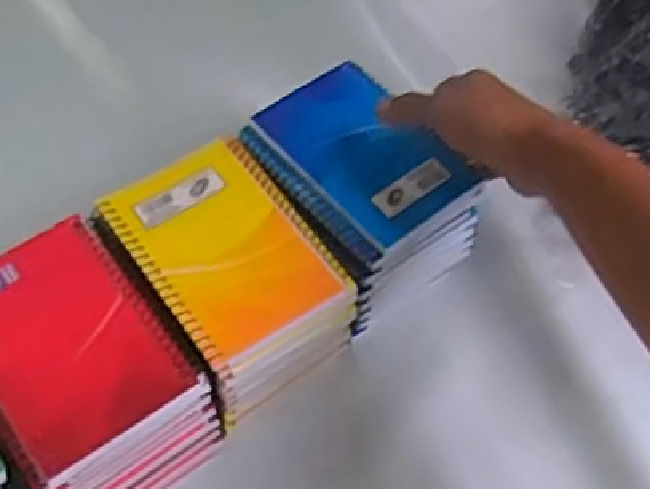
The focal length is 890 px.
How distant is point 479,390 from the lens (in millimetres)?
521

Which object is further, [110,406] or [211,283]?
[211,283]

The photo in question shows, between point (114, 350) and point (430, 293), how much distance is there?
203 millimetres

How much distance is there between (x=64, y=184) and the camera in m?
0.705

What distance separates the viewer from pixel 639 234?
0.388m

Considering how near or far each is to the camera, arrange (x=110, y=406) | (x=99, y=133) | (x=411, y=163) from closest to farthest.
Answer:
(x=110, y=406) → (x=411, y=163) → (x=99, y=133)

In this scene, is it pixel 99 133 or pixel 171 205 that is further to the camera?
pixel 99 133

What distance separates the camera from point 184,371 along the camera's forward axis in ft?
1.488

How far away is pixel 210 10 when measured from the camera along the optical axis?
790 mm

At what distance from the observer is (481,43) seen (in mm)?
843

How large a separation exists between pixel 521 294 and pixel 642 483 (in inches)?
5.22

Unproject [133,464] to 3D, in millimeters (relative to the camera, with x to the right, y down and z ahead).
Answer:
(-97, 112, 477)

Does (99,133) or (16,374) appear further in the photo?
(99,133)

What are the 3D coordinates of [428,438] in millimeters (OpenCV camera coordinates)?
(60, 112, 512)

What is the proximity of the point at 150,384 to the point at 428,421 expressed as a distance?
0.532 feet

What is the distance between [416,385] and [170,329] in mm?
151

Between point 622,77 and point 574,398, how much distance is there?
219 mm

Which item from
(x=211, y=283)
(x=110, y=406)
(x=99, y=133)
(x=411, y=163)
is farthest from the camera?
(x=99, y=133)

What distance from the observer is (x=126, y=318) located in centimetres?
47.6

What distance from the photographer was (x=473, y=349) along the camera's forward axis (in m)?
0.537

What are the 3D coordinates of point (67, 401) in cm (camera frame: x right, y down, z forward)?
(-12.1, 7.5, 44.9)

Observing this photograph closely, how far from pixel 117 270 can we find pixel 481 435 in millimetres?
221

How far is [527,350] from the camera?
52.4 cm
